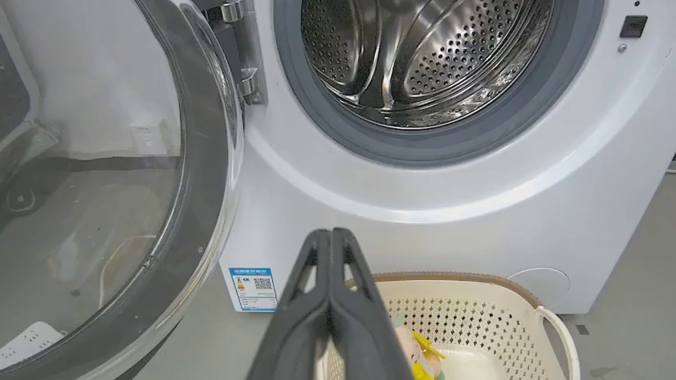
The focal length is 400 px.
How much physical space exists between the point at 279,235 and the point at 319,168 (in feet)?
0.397

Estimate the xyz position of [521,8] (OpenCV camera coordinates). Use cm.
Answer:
(33.3, -33.0, 72.4)

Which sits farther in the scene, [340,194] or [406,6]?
[406,6]

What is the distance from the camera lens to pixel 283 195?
533 mm

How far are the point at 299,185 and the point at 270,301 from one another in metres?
0.246

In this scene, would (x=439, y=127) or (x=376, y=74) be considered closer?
(x=439, y=127)

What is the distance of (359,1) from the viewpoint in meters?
0.752

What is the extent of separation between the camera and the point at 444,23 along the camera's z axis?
77.0 cm

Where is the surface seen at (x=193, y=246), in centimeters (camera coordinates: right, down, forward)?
(-11.8, 4.7, 31.9)

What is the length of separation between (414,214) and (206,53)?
14.68 inches

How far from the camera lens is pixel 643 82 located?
42.7cm

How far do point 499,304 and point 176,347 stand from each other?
0.543 m

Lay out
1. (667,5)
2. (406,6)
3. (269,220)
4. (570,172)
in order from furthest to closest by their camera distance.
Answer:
(406,6)
(269,220)
(570,172)
(667,5)

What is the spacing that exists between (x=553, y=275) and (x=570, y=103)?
10.82 inches

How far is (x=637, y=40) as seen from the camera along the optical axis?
16.21 inches

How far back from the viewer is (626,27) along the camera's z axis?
0.406 m

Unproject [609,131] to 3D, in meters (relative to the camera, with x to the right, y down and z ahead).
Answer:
(0.319, -0.070, 0.457)

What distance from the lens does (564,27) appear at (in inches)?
16.66

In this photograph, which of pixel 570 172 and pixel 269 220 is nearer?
pixel 570 172

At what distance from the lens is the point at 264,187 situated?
0.528 meters

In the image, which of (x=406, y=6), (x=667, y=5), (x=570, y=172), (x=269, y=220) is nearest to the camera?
(x=667, y=5)

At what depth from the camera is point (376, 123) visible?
51.6 cm

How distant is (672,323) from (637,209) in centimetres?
31.5
